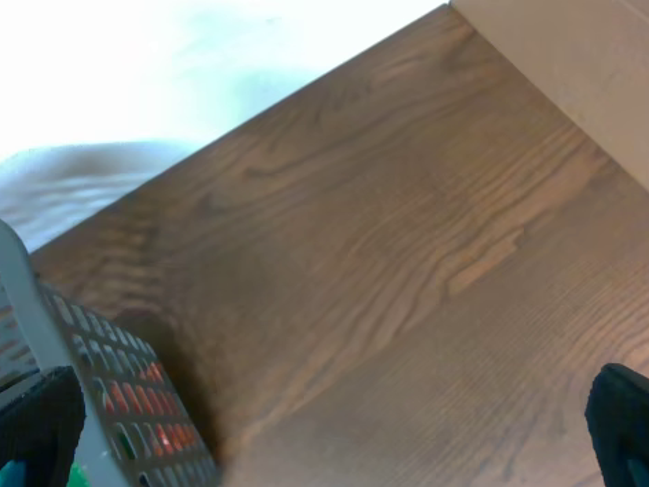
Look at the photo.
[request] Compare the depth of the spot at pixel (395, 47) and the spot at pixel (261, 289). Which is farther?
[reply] The spot at pixel (395, 47).
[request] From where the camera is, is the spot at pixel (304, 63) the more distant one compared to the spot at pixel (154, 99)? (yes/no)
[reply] Yes.
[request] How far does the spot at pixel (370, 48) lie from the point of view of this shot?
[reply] Roughly 64.5 cm.
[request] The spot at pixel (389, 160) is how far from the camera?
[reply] Roughly 58.1 cm.
